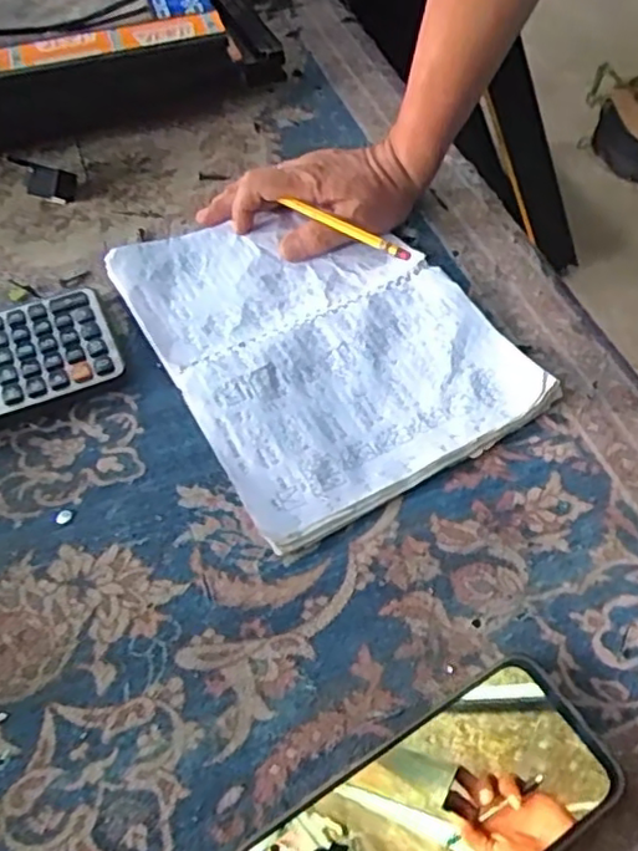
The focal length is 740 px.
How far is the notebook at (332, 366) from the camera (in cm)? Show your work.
Opposite edges: (121, 246), (301, 550)
True size ≈ 24.3 cm
Size in the image = √((301 - 121)² + (550 - 246)²) = 353 px
Depth = focal length · true size / size in the image = 740 · 24.3 / 353 = 50.9 cm
